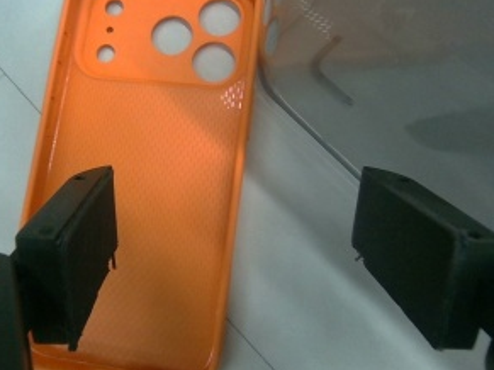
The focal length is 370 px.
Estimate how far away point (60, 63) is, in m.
0.14
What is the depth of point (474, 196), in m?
0.13
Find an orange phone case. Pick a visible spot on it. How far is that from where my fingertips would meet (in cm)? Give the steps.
Where the fingertips would meet: pixel (230, 194), depth ~ 11.2 cm
Orange phone case: pixel (157, 165), depth ~ 13.9 cm
Ahead = object depth - fingertip depth = 13.9 - 11.2 = 2.7 cm
Right of the fingertips ~ -2.5 cm
Down from the fingertips ~ -0.9 cm
Distance = sqrt(ahead**2 + right**2 + down**2) = sqrt(2.7**2 + (-2.5)**2 + (-0.9)**2) = 3.8 cm
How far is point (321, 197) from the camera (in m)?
0.13
